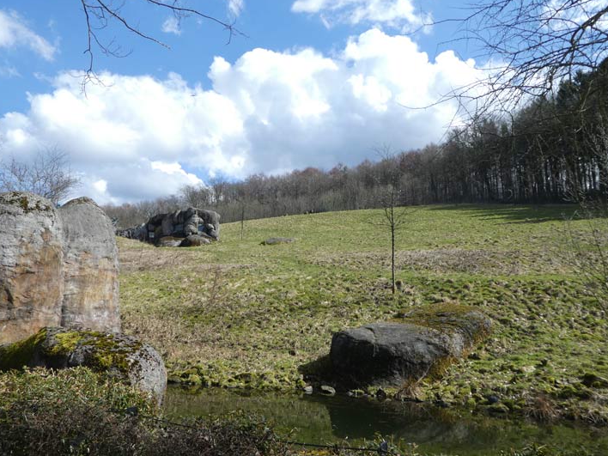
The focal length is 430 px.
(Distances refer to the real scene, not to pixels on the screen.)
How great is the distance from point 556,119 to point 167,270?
949 inches

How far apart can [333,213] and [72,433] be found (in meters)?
53.2

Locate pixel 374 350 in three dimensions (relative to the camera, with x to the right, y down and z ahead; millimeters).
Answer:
(1819, 3162, 11119)

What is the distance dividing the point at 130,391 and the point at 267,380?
7038mm

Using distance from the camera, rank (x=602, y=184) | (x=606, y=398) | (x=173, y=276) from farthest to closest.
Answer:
(x=173, y=276) → (x=606, y=398) → (x=602, y=184)

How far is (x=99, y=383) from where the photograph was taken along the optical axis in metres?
5.40

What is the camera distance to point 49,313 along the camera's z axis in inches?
369

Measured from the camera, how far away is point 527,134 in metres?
3.77

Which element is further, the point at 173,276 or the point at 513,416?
the point at 173,276

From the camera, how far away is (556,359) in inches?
448

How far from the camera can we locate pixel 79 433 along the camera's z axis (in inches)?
158

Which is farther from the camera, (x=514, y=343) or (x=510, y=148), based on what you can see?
(x=514, y=343)

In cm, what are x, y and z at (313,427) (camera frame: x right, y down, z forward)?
(19, 385, 833)

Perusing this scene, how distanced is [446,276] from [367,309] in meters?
5.10

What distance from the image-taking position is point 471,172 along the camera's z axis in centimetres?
428

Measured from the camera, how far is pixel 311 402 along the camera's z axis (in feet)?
33.4

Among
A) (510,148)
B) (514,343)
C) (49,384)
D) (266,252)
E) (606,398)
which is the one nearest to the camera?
(510,148)

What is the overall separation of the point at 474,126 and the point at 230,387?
9.89m

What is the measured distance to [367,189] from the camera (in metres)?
72.8

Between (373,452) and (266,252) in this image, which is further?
(266,252)

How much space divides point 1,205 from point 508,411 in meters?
11.5

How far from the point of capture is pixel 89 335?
6669mm

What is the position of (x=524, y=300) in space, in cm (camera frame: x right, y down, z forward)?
(804, 264, 1589)
